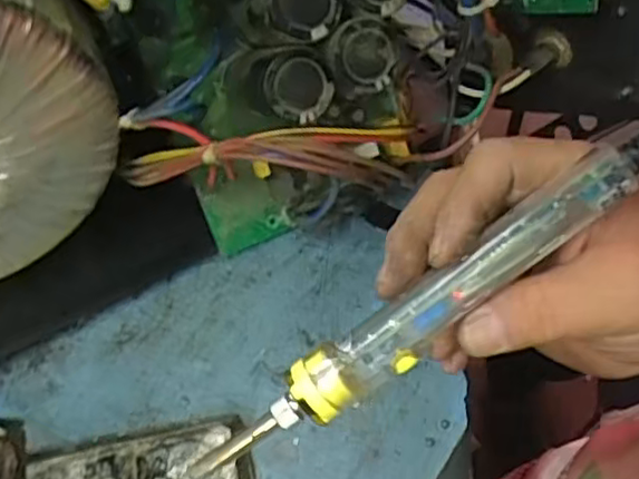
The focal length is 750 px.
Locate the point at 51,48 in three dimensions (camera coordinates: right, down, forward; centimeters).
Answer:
(-11.2, -8.0, 32.0)

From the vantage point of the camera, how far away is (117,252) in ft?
1.440

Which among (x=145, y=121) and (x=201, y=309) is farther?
(x=201, y=309)

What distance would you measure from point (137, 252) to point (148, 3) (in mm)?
139

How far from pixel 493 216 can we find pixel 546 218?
0.019 m

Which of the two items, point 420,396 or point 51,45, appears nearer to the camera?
point 51,45

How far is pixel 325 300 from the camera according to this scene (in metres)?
0.427

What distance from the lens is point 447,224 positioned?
268 mm

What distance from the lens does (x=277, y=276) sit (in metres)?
0.440

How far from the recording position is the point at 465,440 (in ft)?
1.232

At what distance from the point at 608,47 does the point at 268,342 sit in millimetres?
250

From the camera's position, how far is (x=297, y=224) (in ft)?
1.464

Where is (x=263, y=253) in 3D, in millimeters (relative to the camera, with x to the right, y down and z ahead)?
(-33, 8, 447)

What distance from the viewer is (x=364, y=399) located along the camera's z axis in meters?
0.288

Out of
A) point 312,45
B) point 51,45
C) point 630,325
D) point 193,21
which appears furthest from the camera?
point 193,21

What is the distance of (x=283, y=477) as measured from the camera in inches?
14.71

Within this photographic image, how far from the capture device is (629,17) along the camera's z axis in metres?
0.414

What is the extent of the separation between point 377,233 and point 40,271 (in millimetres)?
194

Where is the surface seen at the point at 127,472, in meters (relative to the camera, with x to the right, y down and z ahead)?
(-0.094, 0.115, 0.369)

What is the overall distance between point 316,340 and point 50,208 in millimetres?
155

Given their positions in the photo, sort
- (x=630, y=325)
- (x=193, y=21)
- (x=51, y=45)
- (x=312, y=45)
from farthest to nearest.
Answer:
1. (x=193, y=21)
2. (x=312, y=45)
3. (x=51, y=45)
4. (x=630, y=325)

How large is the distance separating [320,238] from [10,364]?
0.621ft

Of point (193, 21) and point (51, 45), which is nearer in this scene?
point (51, 45)
